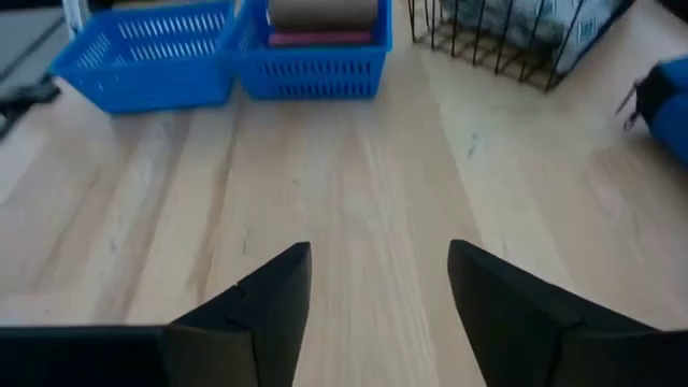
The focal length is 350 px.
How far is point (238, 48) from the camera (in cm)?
33.1
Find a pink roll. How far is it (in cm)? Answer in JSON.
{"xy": [321, 39], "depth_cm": 33.9}
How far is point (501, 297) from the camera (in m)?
0.074
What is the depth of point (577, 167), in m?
0.270
